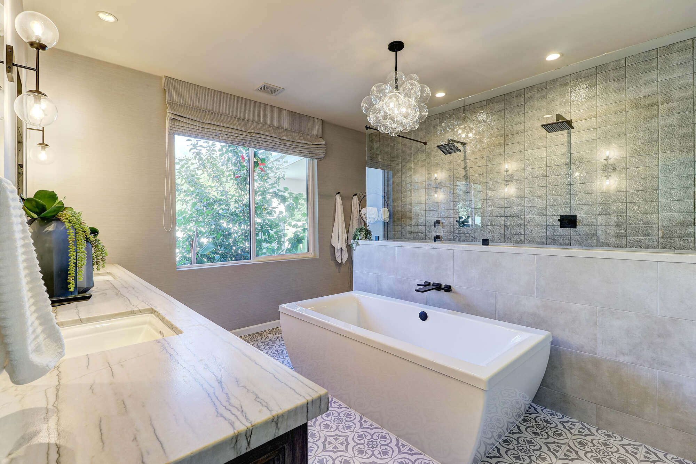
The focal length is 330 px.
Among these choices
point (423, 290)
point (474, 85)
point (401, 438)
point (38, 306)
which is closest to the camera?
point (38, 306)

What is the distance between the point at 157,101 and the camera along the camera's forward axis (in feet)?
9.90

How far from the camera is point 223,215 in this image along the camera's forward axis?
139 inches

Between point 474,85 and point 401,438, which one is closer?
point 401,438

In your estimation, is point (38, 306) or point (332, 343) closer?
point (38, 306)

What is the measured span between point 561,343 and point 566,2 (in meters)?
2.14

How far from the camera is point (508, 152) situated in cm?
270

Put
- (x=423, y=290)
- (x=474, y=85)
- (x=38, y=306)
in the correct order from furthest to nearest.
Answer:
(x=474, y=85), (x=423, y=290), (x=38, y=306)

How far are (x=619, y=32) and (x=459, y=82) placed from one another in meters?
1.20

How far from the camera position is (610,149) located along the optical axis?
2316mm

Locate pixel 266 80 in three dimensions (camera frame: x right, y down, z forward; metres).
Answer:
(-0.77, -1.44, 3.11)

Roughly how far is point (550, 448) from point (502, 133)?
222 centimetres

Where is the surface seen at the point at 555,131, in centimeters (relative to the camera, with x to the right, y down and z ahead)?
(160, -77, 253)

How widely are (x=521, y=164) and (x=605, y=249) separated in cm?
90

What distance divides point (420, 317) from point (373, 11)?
7.10ft

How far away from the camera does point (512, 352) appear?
65.9 inches

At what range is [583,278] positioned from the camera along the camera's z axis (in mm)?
2033

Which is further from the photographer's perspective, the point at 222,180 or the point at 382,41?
the point at 222,180

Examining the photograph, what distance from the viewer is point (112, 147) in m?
2.79

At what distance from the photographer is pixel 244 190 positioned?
12.1 ft

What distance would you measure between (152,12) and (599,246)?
3374mm

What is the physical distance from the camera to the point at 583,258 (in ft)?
6.72

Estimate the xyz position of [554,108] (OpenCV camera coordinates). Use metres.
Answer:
(1.60, -0.96, 2.54)
